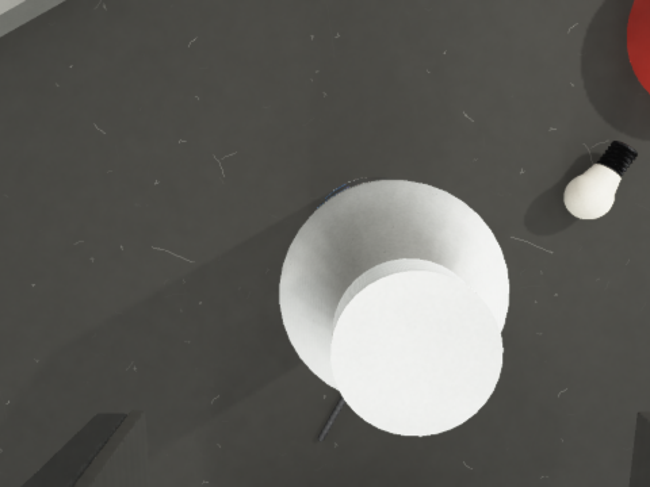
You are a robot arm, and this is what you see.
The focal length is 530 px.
1. Give me the depth of the bulb at 599,183.
1. 104 millimeters
2. 905 millimeters
3. 440 millimeters
4. 214 millimeters
4
2. Can you tell how far the spot at 543,68 is from the camera?
1. 68 millimeters
2. 226 millimeters
3. 123 millimeters
2
3. Compute the depth of the spot at 410,165 in camera coordinates.
1. 407 millimeters
2. 233 millimeters
2
4. how far is the bulb at 599,183 from the bottle at 402,310 in real life
1. 162 millimeters
2. 312 millimeters
1
5. Looking at this photo, would you say the spot at 642,20 is nearer to the camera than the bottle at 402,310?
1. No
2. Yes
1
